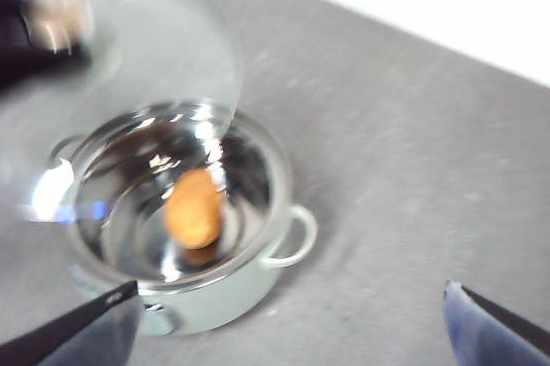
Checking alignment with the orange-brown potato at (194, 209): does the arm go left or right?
The answer is left.

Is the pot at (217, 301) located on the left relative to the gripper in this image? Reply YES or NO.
YES

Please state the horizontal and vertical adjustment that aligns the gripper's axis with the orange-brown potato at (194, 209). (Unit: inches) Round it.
It's 4 inches to the left and 4 inches down in the gripper's frame.

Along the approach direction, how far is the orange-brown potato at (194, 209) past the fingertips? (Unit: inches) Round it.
Roughly 13 inches.

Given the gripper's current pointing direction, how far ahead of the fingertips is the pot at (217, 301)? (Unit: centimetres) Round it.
The pot at (217, 301): 27 centimetres.

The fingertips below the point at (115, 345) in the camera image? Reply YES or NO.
NO.

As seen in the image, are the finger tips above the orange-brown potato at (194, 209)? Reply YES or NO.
NO.

